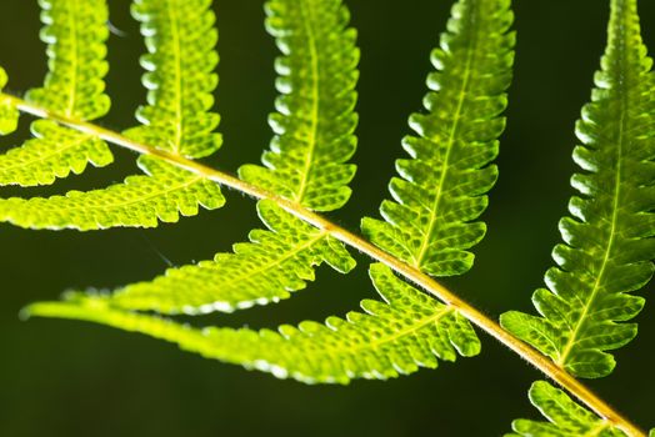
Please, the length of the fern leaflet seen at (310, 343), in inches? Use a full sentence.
At its longest, the fern leaflet seen at (310, 343) measures roughly 2.4 inches.
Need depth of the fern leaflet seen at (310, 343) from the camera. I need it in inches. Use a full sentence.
The fern leaflet seen at (310, 343) appears at a camera distance of 6.3 inches.
